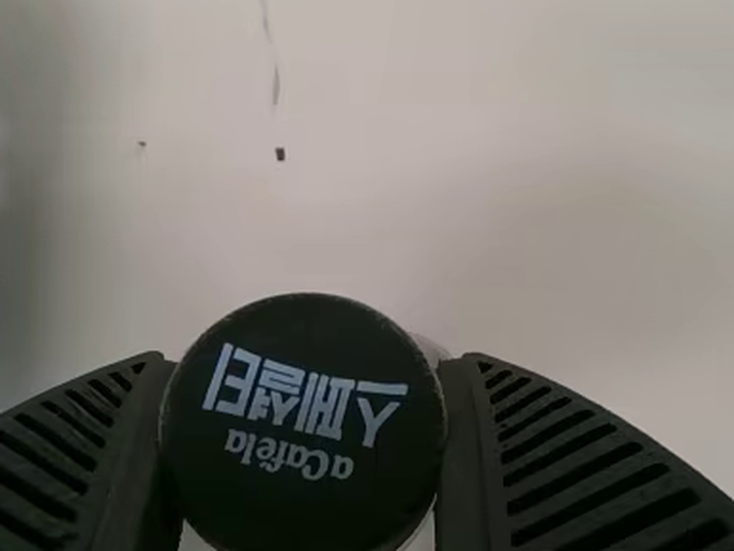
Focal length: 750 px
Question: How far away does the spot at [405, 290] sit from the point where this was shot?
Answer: about 31 centimetres

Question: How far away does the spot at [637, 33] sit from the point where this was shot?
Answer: about 36 centimetres

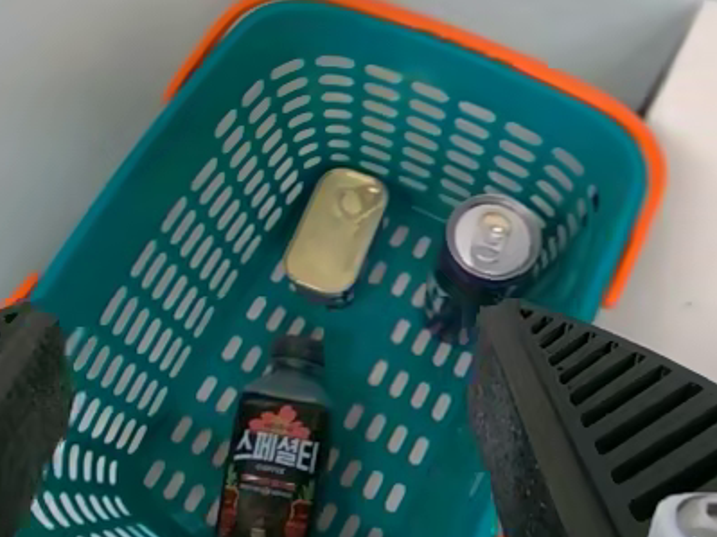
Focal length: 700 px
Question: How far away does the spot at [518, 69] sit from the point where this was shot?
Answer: about 43 centimetres

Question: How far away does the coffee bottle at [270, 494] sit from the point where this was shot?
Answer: about 44 centimetres

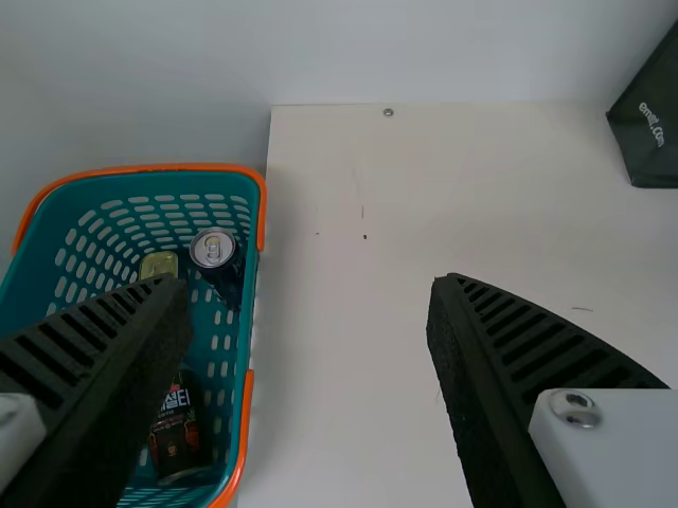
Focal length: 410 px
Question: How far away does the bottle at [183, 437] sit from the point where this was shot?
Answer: about 47 centimetres

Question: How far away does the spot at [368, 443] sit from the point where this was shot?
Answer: about 40 centimetres

